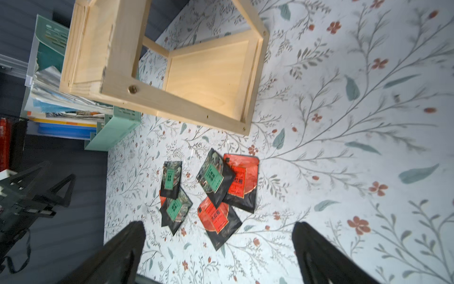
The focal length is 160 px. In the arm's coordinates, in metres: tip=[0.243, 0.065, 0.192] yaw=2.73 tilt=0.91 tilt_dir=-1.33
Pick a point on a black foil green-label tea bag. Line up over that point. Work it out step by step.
Black foil green-label tea bag: pixel (215, 175)
Spot straight below the gripper: (296, 198)
Offset right in the picture: about -0.154 m
Offset up in the picture: about 0.030 m
Picture right, in the arm's axes = (cos(yaw), sin(yaw)) = (cos(2.73), sin(2.73)) = (-0.916, 0.400)
Picture up, in the arm's axes = (-sin(yaw), cos(yaw)) = (-0.400, -0.916)
Move = offset right * picture right + offset up * picture up = -0.154 * (-0.916, 0.400) + 0.030 * (-0.400, -0.916) = (0.129, -0.089) m
New position = tip + move = (0.243, 0.065) + (0.129, -0.089) = (0.372, -0.024) m
Distance to move = sqrt(0.129^2 + (-0.089)^2) = 0.157 m
Already lined up (within 0.02 m)? 0.157 >= 0.02, so no
